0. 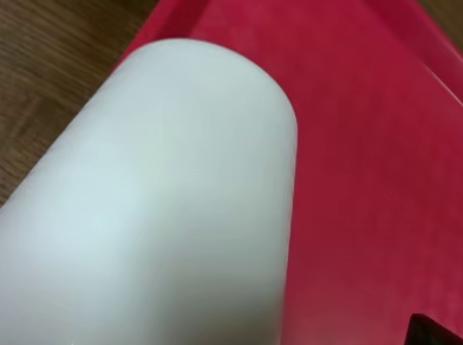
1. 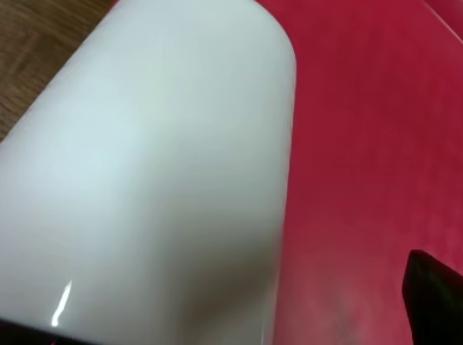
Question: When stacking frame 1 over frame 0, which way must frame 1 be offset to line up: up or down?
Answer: down

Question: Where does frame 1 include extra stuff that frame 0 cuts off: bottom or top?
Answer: bottom

